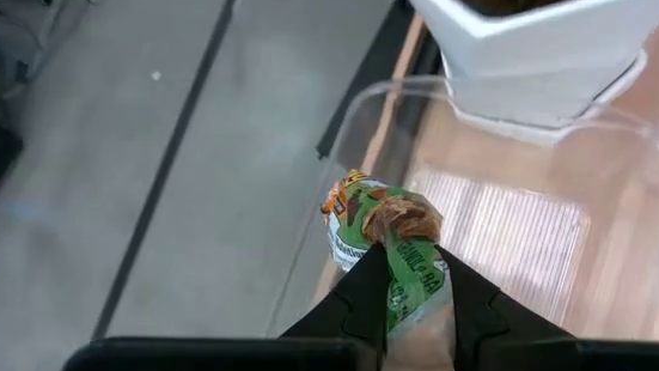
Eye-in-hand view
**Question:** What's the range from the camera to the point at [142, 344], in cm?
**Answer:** Approx. 3.6 centimeters

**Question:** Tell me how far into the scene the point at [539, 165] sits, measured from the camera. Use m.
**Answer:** Approx. 0.269 meters

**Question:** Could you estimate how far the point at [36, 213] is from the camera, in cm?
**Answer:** Approx. 197.8 centimeters

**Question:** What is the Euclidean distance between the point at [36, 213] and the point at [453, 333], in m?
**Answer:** Approx. 2.413 meters

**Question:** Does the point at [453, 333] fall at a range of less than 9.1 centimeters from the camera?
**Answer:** Yes

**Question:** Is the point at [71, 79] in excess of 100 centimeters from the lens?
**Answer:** Yes

